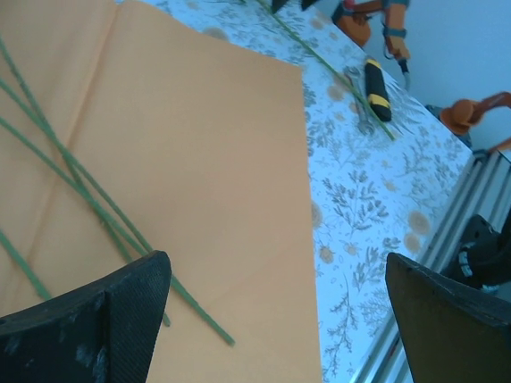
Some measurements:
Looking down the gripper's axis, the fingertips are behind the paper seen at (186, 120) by 27.8 centimeters.
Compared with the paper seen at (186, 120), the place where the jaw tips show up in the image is lower.
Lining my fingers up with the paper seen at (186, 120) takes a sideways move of 11.1 centimeters left.
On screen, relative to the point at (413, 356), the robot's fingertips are higher.
